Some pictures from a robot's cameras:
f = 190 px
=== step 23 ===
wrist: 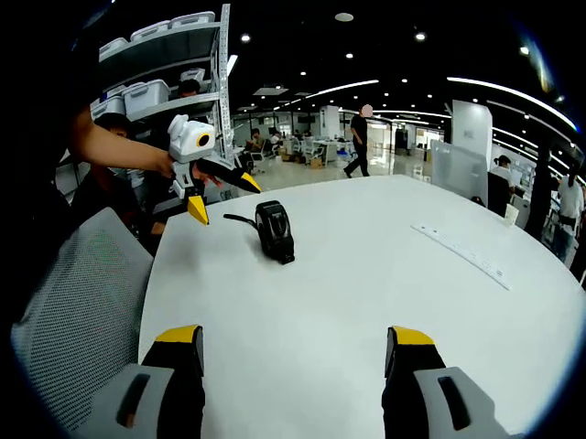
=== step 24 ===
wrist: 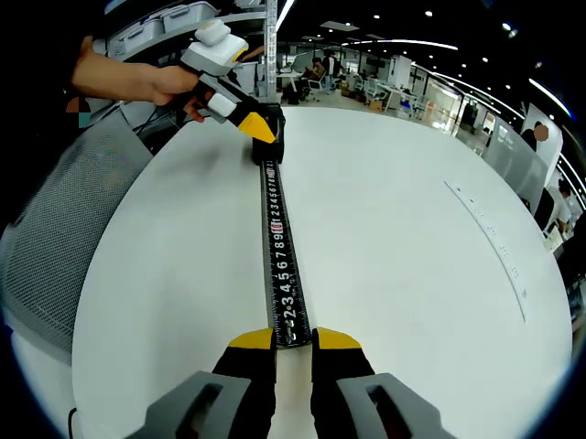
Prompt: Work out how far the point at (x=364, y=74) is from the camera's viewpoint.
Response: 3696 mm.

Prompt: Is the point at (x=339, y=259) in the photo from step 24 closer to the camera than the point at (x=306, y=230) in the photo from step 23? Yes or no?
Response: Yes.

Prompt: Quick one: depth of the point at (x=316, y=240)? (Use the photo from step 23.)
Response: 378 mm.

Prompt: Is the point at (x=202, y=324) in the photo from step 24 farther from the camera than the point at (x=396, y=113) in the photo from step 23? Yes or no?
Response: No.

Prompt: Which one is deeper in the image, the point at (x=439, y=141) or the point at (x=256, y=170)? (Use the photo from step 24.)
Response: The point at (x=439, y=141).

